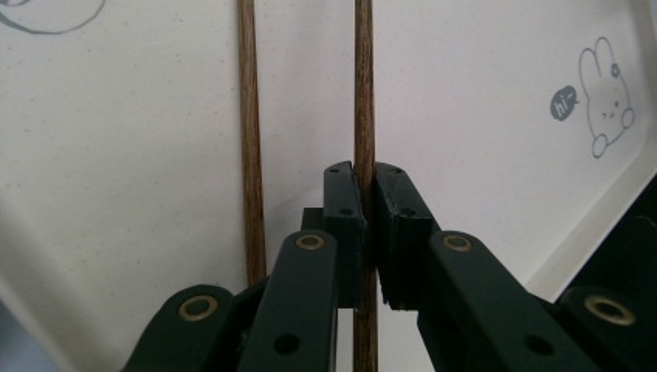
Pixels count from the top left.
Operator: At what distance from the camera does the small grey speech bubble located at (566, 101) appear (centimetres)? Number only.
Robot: 21
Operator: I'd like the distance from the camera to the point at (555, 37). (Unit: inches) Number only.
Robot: 8
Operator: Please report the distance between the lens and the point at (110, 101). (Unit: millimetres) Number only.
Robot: 98
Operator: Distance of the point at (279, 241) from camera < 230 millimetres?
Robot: yes
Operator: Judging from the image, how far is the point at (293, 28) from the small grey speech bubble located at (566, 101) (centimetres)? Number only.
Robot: 18
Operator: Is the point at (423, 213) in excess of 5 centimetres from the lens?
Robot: yes
